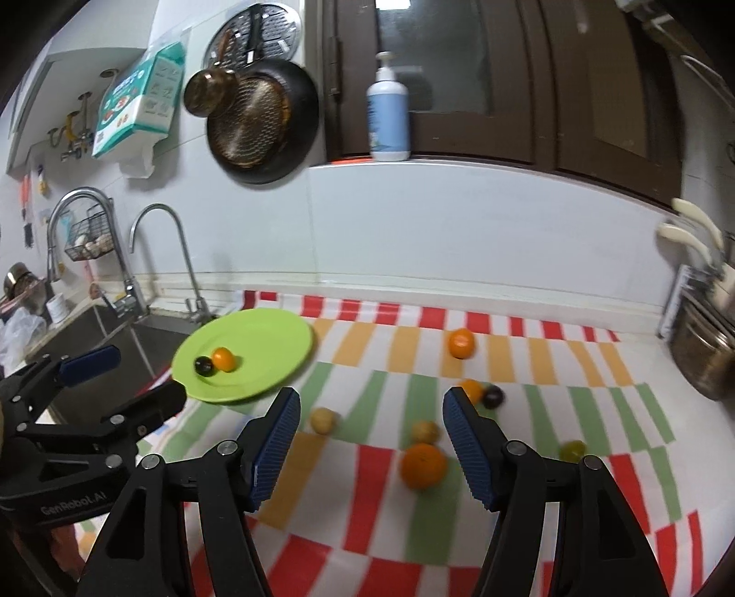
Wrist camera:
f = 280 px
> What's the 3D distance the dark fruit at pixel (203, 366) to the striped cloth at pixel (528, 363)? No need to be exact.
45cm.
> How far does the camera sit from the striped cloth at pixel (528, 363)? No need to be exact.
35cm.
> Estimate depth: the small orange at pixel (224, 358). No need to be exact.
34cm.
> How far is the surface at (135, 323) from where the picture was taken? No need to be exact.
52cm.
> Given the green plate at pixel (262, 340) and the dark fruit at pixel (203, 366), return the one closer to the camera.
The dark fruit.
